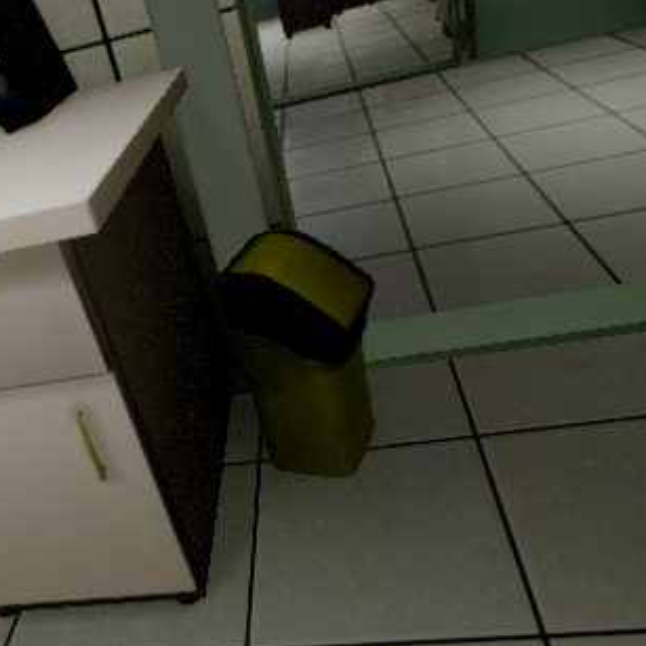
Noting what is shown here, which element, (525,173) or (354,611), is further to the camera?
(525,173)

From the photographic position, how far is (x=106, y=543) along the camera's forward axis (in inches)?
45.4

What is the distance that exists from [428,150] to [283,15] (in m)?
4.38

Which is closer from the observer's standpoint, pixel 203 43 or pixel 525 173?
pixel 203 43

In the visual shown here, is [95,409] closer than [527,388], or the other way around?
[95,409]

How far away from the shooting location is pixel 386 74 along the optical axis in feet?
15.4

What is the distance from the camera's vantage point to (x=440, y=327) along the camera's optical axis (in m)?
1.96

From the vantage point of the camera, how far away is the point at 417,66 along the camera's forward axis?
4.72 meters

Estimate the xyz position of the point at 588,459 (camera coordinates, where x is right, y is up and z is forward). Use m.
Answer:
(0.53, -0.28, 1.50)

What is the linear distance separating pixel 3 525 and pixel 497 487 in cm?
98

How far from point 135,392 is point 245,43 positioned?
82 centimetres

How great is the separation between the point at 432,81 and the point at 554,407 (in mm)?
3247

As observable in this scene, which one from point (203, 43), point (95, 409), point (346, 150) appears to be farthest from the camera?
point (346, 150)

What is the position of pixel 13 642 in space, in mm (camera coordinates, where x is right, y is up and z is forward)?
(-625, -646, 1263)

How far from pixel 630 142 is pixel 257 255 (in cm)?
213

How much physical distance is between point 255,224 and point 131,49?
48 cm

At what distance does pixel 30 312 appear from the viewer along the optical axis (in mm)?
906

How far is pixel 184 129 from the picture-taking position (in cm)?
150

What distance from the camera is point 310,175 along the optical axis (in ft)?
11.0

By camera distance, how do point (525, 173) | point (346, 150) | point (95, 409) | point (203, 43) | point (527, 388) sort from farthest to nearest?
point (346, 150) → point (525, 173) → point (527, 388) → point (203, 43) → point (95, 409)

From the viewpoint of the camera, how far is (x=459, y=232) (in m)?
2.51

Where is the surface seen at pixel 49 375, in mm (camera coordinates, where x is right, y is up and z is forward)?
(-415, -79, 962)

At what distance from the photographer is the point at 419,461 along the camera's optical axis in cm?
156
